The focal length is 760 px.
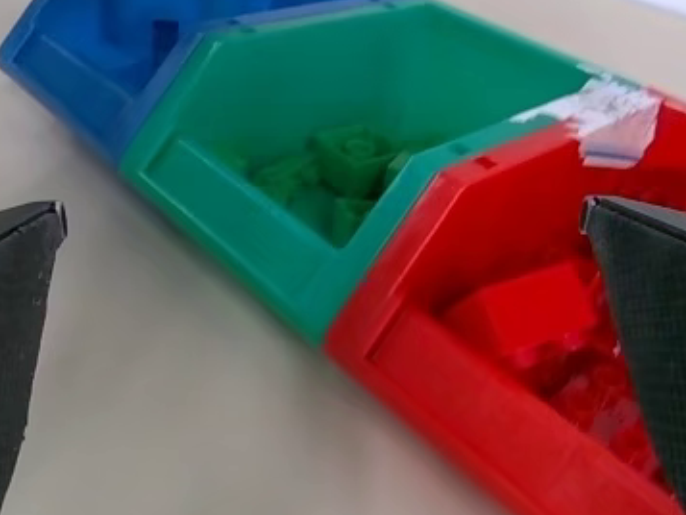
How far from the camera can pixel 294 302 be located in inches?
9.63

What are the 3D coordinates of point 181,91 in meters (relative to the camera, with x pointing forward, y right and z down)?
(0.289, -0.063, -0.065)

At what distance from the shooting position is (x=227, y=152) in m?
0.320

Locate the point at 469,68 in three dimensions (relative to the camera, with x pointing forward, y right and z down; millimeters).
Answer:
(355, 59, -89)

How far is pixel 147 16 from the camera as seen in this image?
0.392 metres

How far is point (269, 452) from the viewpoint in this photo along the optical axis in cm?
23.2

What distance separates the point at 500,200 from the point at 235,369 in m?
0.103

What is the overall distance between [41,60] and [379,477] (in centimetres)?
24.4

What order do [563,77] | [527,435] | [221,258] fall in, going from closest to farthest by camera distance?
[527,435] < [221,258] < [563,77]

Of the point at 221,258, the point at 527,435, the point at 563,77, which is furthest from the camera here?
the point at 563,77

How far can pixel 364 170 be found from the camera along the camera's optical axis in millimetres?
333

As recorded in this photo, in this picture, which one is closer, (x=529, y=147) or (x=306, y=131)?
(x=529, y=147)

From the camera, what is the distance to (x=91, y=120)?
0.309 meters

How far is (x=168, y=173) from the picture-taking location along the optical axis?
0.929ft

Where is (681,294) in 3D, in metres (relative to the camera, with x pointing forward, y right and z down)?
(0.083, 0.035, 0.004)

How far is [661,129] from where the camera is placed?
30.8 cm

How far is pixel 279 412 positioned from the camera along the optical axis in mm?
245

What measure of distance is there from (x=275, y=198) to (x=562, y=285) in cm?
13.7

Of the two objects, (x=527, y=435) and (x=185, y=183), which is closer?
(x=527, y=435)

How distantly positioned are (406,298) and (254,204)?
65 mm

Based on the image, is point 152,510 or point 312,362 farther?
point 312,362

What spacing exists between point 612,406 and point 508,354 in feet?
0.120

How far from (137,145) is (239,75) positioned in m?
0.050
